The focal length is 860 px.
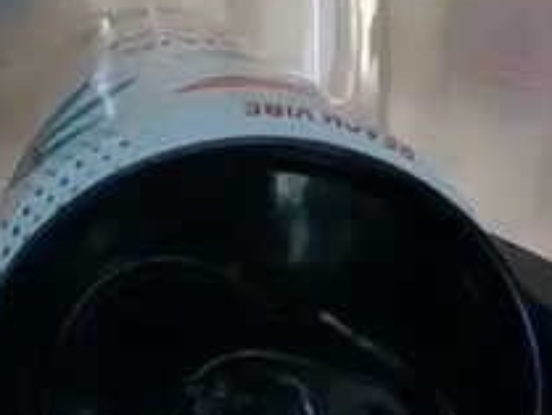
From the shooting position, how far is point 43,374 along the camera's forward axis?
3.03 inches

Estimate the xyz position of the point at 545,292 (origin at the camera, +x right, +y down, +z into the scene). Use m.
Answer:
(0.027, 0.008, 0.093)

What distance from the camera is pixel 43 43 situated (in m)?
0.287

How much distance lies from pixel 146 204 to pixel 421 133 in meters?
0.242

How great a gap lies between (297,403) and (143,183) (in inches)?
0.94

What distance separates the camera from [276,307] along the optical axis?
0.079m

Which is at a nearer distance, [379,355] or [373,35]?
[379,355]

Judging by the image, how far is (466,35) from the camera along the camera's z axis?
11.98 inches

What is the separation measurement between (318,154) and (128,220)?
0.058 ft

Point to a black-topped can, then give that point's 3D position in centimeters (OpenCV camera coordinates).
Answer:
[244,368], at (-0.3, 1.4, 7.9)

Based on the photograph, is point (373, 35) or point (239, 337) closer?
point (239, 337)

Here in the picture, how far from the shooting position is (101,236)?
0.076 metres

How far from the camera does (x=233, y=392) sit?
7.9 cm

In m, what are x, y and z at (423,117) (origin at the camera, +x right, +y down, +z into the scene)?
(0.050, -0.032, 0.307)

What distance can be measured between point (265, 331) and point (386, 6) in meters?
0.238

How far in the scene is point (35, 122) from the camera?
290 millimetres

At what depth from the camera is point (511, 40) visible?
12.09 inches
